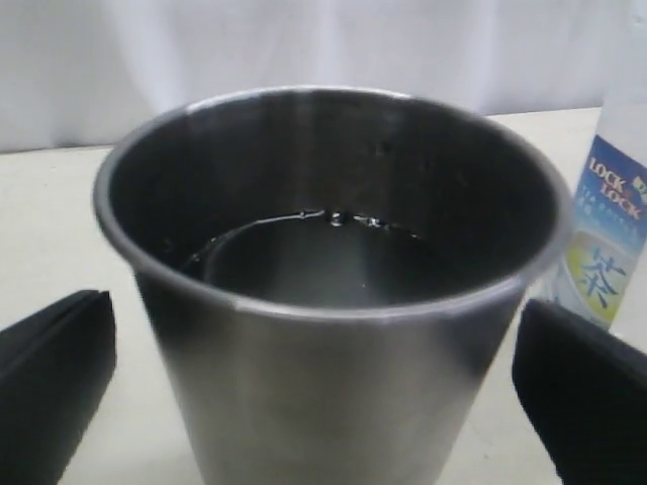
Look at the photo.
How far away from the viewer does pixel (260, 194) sit, in inches?
5.6
Need the closer of pixel (417, 134) and pixel (422, 466) to the camera.
pixel (422, 466)
How far is pixel (559, 62) from me, looking through this camera, in inches?
19.8
What's the camera's distance to pixel (615, 273), in inches?
7.2
Tell me if pixel (248, 264) is nearer to the camera than 10 in.
Yes.
